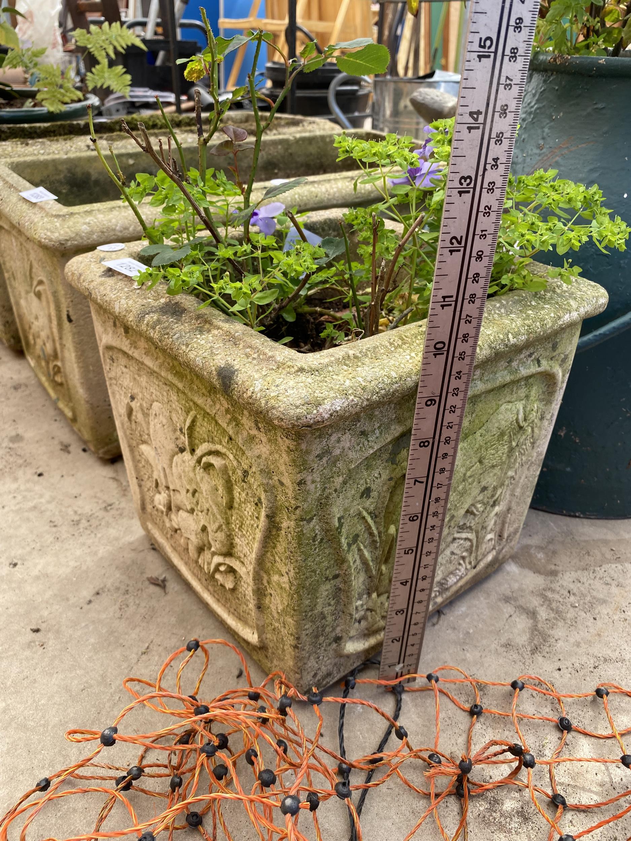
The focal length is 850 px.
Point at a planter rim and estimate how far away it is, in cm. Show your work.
Pixel: (314, 372)
Opposite edges: (66, 276), (600, 309)
Size in pixels = √((600 - 66)² + (309 - 276)²) = 535 px
Actual size ≈ 31.5 cm
Depth = focal length · actual size / size in pixels = 850 · 31.5 / 535 = 50.0 cm
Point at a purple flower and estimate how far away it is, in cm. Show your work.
Pixel: (419, 174)
Opposite edges: (390, 183), (439, 167)
Size in pixels = √((439 - 390)² + (183 - 167)²) = 52 px
Actual size ≈ 3.5 cm
Depth = focal length · actual size / size in pixels = 850 · 3.5 / 52 = 57.2 cm
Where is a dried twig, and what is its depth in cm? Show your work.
Pixel: (179, 183)
Opposite edges: (122, 119), (243, 274)
Size in pixels = √((243 - 122)² + (274 - 119)²) = 197 px
Actual size ≈ 12.1 cm
Depth = focal length · actual size / size in pixels = 850 · 12.1 / 197 = 52.2 cm
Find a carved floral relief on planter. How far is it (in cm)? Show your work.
Pixel: (192, 488)
Opposite edges: (111, 346), (260, 642)
Size in pixels = √((260 - 111)² + (642 - 346)²) = 331 px
Actual size ≈ 22.9 cm
Depth = focal length · actual size / size in pixels = 850 · 22.9 / 331 = 58.8 cm
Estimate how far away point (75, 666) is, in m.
0.620
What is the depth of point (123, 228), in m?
0.719
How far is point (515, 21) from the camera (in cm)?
42.4
